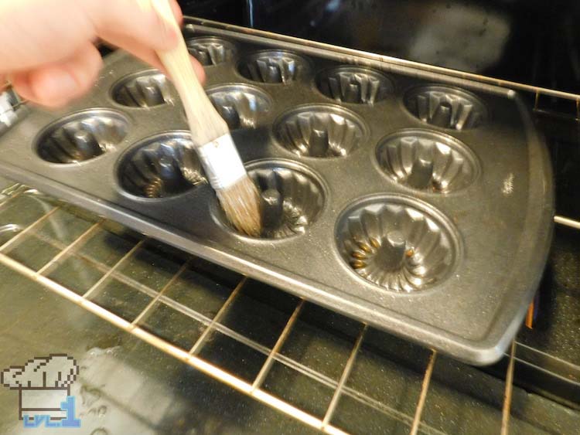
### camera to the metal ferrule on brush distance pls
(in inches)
approximately 11.9 inches

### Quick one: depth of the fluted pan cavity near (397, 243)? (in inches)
approximately 12.3 inches

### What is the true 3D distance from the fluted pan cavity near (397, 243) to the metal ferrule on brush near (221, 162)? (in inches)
approximately 4.1 inches

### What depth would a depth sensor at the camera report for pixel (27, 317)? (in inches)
approximately 12.8 inches

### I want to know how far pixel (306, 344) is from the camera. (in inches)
approximately 12.3 inches

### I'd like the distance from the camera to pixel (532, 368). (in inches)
approximately 11.2 inches

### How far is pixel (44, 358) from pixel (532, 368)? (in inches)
approximately 10.0 inches

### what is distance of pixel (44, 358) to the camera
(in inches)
approximately 12.1 inches

